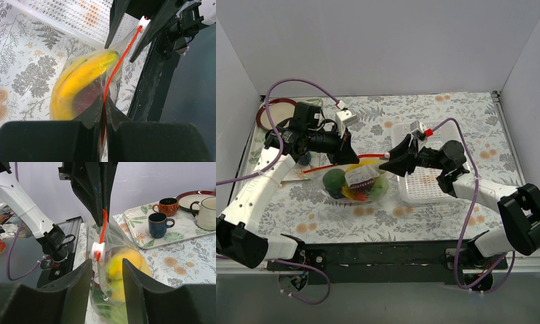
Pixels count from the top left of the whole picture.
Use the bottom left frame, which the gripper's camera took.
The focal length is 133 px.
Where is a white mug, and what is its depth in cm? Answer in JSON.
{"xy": [205, 214], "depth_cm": 44.1}
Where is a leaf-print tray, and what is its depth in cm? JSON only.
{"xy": [168, 238], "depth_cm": 48.9}
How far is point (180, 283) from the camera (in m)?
0.36
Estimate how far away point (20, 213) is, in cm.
38.2
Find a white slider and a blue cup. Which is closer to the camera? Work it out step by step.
White slider: at (97, 251), depth ≈ 16.2 cm
Blue cup: at (157, 225), depth ≈ 45.2 cm
Depths: 16.2 < 45.2
Closer to the camera: white slider
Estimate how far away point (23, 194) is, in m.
0.38
